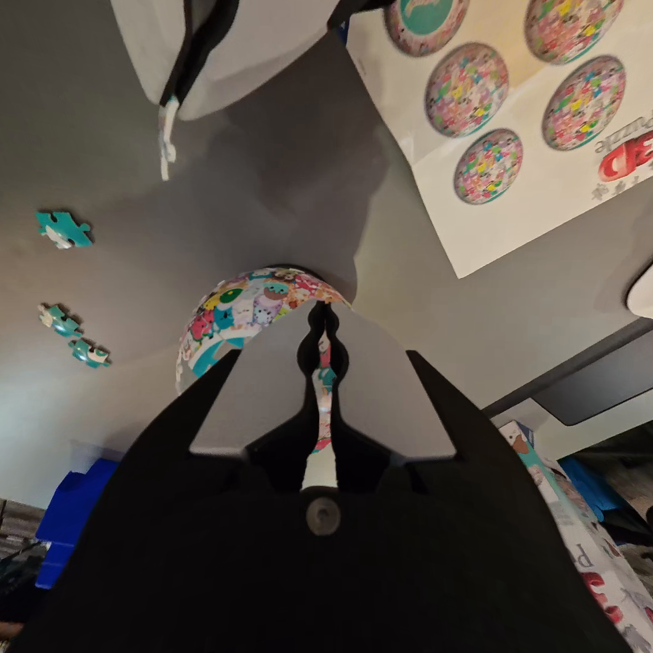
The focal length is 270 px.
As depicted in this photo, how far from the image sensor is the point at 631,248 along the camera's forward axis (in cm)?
22.1

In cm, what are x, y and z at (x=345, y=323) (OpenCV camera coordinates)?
(0.8, -0.1, 10.8)

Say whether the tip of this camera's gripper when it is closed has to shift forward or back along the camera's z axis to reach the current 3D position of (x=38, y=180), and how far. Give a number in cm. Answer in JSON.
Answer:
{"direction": "forward", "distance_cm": 5.1}

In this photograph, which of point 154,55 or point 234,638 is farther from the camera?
point 154,55

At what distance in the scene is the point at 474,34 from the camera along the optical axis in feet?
0.502

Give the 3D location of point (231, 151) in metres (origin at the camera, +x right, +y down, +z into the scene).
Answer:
(-0.064, -0.118, 0.185)

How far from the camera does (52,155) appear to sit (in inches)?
7.30

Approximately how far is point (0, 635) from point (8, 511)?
5.134 ft

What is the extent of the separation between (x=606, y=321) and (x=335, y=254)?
26.8 cm

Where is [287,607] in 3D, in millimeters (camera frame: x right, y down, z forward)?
(-6, 40, 39)

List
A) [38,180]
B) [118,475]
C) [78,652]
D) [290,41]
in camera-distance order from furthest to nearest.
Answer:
[38,180]
[290,41]
[118,475]
[78,652]

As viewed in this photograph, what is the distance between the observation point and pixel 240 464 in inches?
2.43

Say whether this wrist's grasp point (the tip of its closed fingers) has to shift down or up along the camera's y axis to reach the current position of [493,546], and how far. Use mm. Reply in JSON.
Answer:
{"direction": "down", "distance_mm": 47}

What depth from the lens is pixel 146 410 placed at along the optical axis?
0.337m

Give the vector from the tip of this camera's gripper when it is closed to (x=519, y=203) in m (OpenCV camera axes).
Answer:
(0.143, -0.081, 0.060)

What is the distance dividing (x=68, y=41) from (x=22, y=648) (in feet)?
0.846

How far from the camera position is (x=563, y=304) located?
0.823 feet

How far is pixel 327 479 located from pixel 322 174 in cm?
42.3

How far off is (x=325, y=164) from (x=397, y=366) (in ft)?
0.531

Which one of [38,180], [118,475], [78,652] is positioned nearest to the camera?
[78,652]

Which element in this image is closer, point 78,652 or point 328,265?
point 78,652

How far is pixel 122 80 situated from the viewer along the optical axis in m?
0.164

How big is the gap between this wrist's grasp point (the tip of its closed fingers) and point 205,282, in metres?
0.145

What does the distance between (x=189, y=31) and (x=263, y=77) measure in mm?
24

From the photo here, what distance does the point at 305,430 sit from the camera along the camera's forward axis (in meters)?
0.069

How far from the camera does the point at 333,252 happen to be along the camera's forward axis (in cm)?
22.4

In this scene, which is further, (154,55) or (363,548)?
(154,55)
